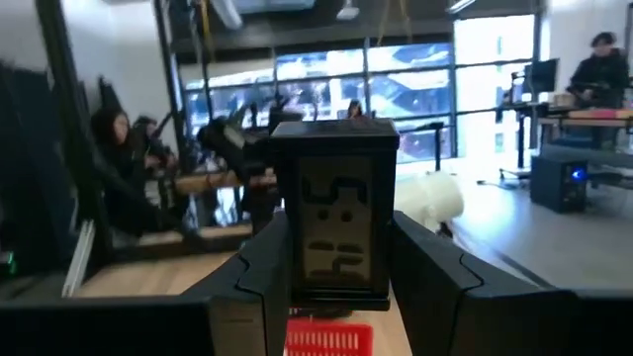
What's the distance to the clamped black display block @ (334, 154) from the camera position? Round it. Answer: I'd say 9 cm.
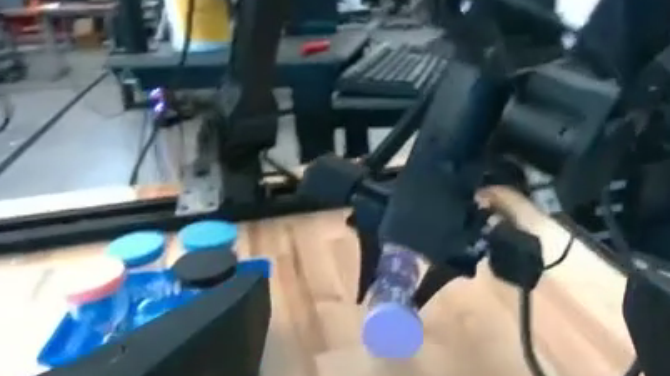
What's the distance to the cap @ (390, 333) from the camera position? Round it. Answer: I'd say 40 cm.
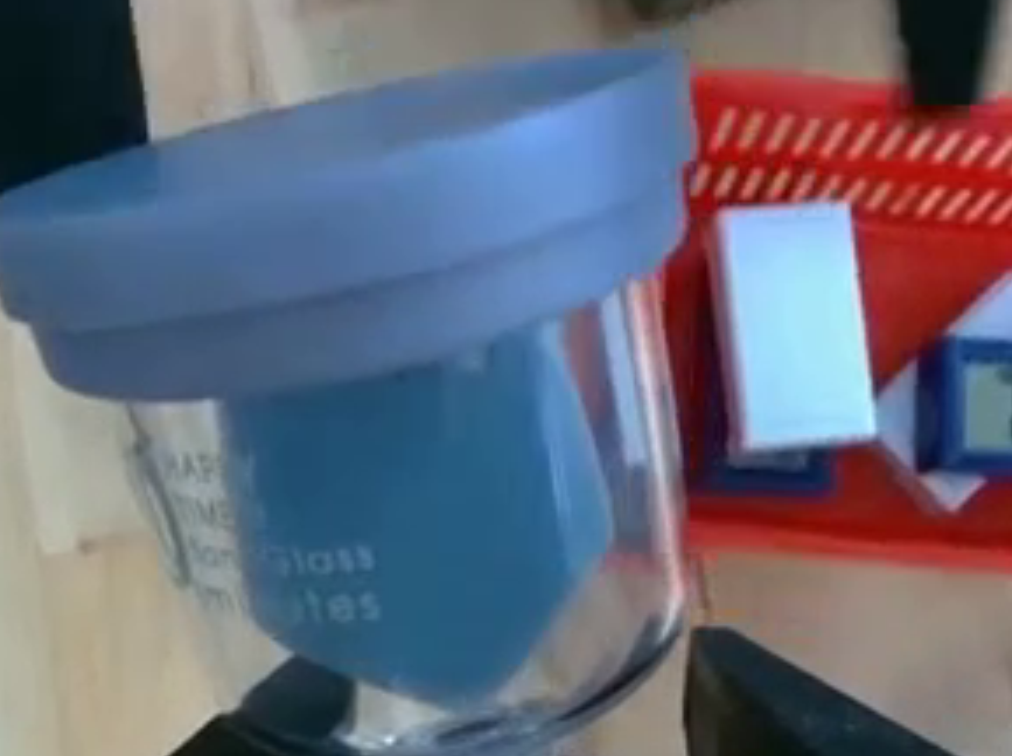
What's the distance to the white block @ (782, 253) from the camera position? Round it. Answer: I'd say 29 cm.
